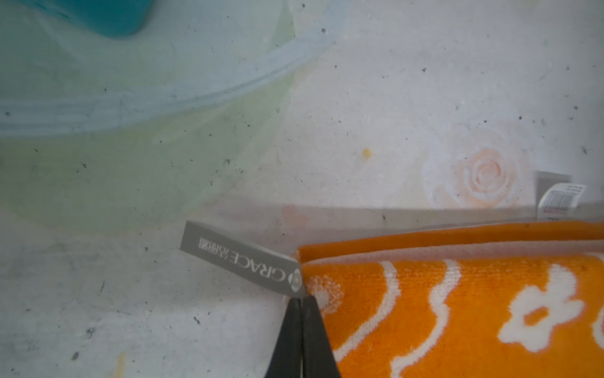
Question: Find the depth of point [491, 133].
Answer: 158 millimetres

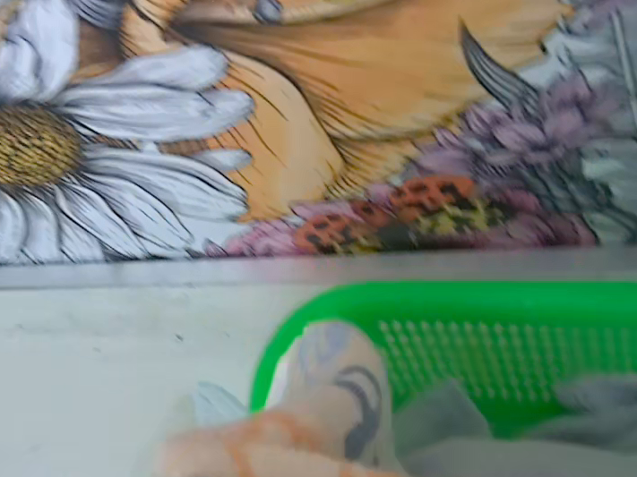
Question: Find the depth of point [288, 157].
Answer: 400 millimetres

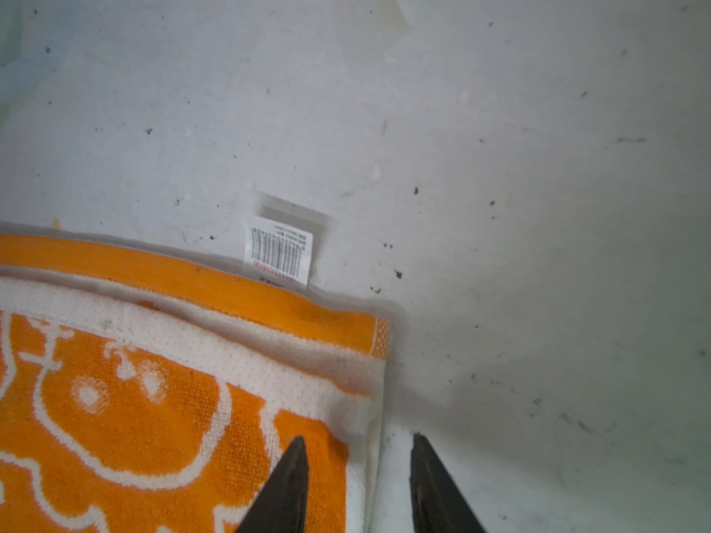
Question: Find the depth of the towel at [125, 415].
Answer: 136 millimetres

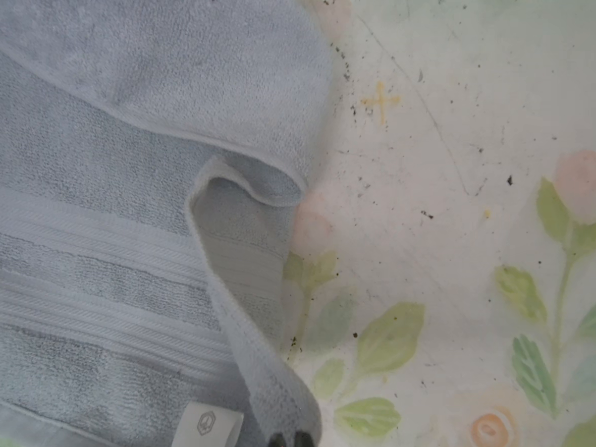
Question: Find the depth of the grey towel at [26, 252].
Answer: 189 millimetres

